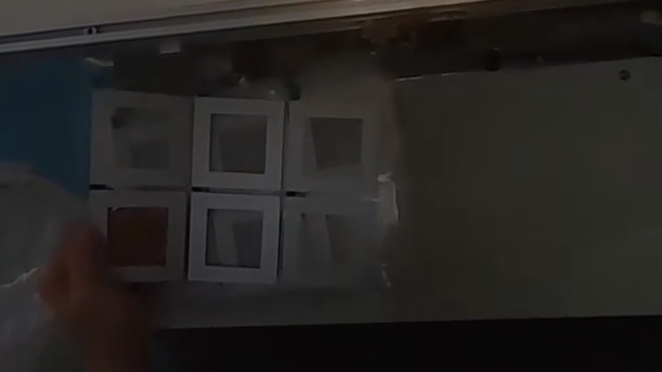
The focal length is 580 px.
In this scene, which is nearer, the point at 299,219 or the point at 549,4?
the point at 549,4

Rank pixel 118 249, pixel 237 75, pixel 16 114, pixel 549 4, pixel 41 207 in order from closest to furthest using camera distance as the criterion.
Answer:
1. pixel 549 4
2. pixel 118 249
3. pixel 237 75
4. pixel 41 207
5. pixel 16 114

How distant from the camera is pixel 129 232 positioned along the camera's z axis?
1.667ft

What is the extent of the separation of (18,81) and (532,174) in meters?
1.18

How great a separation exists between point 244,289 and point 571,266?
0.994ft

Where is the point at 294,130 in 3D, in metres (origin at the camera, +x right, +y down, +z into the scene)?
(-0.033, -0.050, 0.519)

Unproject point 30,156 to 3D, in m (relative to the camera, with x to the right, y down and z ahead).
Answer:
(-0.686, -0.066, 1.318)

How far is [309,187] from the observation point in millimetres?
521

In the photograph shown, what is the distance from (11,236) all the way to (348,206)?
2.062 feet

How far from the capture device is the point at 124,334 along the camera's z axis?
51.1 centimetres

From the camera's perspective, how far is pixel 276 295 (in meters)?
0.54

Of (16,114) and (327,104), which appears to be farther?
(16,114)

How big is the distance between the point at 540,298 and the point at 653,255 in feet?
0.35

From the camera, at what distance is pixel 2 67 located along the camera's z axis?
49.89 inches

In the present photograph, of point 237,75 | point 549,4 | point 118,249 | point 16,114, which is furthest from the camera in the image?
point 16,114

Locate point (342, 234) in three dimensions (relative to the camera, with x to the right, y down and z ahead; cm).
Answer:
(1.0, 4.4, 51.8)

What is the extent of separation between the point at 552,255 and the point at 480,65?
190 mm

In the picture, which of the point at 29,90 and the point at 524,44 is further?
the point at 29,90

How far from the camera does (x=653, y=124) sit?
1.702 ft

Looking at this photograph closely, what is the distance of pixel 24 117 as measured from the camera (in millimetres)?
1304

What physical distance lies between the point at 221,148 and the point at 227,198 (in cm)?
4.6

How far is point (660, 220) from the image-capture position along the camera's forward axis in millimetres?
522

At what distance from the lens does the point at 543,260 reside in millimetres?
539
